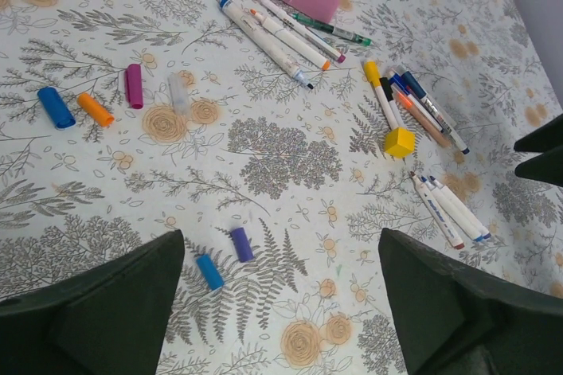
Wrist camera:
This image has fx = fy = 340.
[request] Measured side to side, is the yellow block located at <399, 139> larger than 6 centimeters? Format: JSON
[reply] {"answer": false}
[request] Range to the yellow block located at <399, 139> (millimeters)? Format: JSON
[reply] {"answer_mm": 405}
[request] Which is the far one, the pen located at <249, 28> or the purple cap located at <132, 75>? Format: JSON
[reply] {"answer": "pen"}
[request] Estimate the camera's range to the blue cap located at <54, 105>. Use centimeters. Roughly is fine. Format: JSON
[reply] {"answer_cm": 27}
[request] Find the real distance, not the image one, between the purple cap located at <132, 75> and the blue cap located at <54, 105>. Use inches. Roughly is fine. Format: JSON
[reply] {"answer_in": 3}
